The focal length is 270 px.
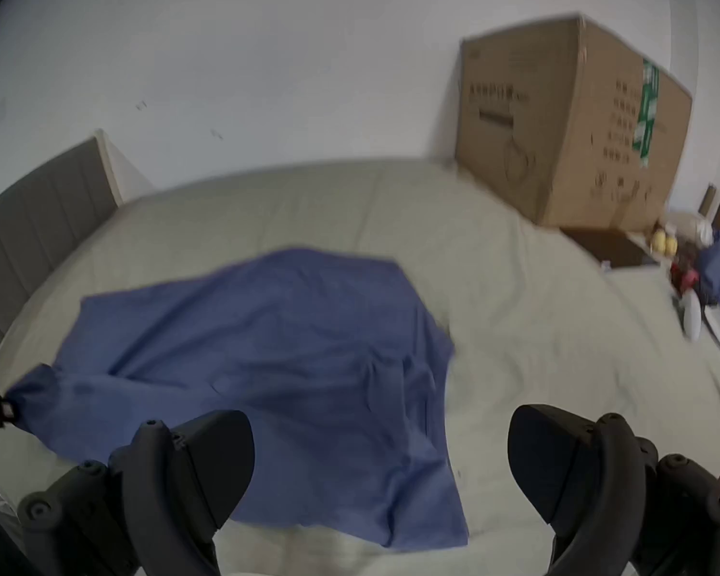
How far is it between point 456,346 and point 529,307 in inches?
5.19

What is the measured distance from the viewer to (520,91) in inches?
18.23

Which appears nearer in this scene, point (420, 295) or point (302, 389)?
point (302, 389)

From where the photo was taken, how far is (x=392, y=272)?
1.239 feet

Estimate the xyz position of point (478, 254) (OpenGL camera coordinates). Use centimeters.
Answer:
(19.1, 5.5, -41.4)

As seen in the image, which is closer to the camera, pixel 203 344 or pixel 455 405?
pixel 455 405

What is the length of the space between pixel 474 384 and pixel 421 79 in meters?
0.980

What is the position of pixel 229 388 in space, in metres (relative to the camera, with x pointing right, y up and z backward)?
(-0.136, -0.103, -0.252)

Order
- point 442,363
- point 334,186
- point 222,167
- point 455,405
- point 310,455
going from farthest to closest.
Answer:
point 222,167 → point 334,186 → point 442,363 → point 455,405 → point 310,455

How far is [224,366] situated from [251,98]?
3.035 feet

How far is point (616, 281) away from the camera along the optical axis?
350 mm

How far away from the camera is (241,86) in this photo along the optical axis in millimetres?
732

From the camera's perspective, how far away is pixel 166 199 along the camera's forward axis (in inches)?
28.69

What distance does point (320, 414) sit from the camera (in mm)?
232

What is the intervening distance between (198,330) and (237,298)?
0.219 ft

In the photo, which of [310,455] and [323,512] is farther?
[310,455]

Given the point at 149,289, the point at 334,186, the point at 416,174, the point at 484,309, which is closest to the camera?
the point at 484,309

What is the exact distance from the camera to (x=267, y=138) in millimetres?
871

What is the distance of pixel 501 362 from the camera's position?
263 mm

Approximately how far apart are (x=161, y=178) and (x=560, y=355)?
4.475 ft

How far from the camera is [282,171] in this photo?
2.620 ft

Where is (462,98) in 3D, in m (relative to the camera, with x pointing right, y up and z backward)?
(0.354, 0.679, -0.776)

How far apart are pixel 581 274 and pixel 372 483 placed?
45.2 centimetres
